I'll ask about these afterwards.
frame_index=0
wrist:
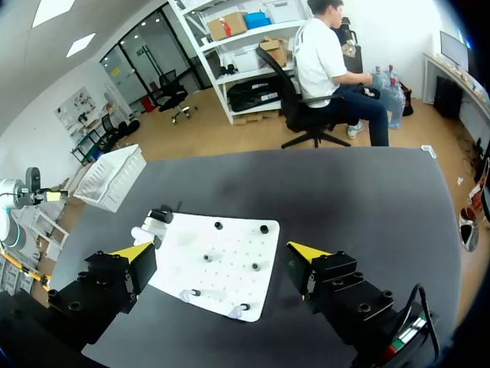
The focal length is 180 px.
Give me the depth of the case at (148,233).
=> Roughly 29.9 centimetres
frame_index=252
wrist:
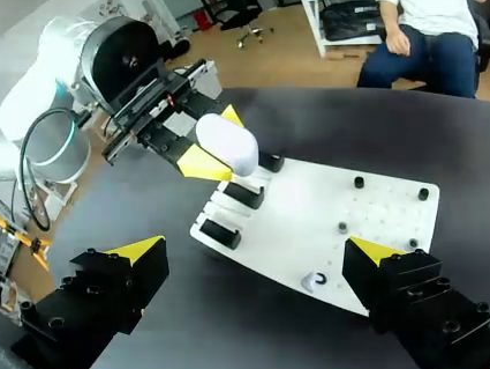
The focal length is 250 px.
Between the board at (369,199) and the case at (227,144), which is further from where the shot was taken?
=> The board
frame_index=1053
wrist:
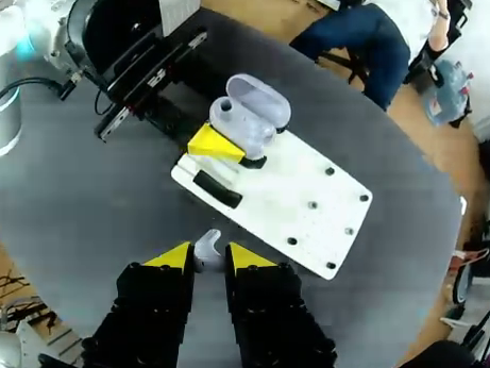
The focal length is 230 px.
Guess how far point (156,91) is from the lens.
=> Roughly 15.8 centimetres
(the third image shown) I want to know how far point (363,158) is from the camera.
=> Roughly 36.5 centimetres
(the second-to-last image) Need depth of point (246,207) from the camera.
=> Roughly 32.9 centimetres
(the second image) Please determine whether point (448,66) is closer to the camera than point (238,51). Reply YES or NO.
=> YES
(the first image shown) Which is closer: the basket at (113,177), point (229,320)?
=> Point (229,320)
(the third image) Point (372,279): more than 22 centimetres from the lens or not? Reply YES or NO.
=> YES
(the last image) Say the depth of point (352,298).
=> Roughly 32.3 centimetres
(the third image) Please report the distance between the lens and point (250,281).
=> Roughly 8.1 centimetres
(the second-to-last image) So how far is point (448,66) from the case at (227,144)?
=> Roughly 95.1 centimetres
